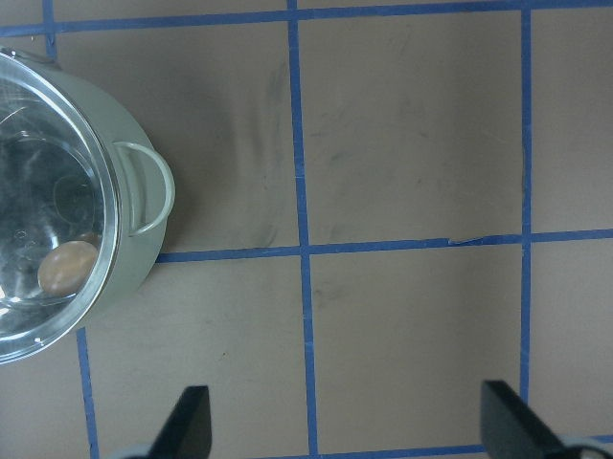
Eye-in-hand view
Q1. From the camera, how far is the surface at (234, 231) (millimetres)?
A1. ~462 millimetres

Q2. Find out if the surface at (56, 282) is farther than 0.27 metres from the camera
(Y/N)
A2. Y

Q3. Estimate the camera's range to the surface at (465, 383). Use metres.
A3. ~0.487 metres

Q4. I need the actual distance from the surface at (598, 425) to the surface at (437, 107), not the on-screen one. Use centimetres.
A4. ~40.0 centimetres

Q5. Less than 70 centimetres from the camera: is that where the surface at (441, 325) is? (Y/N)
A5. Y

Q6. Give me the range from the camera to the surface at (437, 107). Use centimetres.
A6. ~45.1 centimetres

